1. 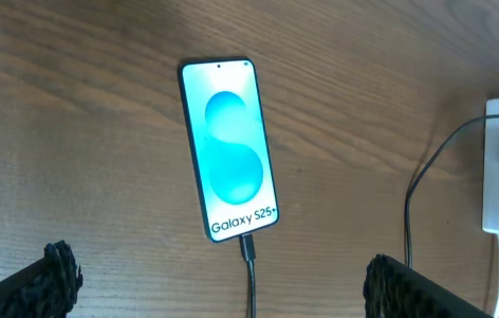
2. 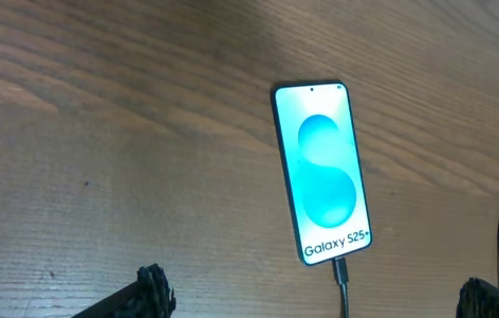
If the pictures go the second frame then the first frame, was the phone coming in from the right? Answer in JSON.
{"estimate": "yes"}
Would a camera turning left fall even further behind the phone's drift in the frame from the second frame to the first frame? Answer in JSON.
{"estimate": "no"}
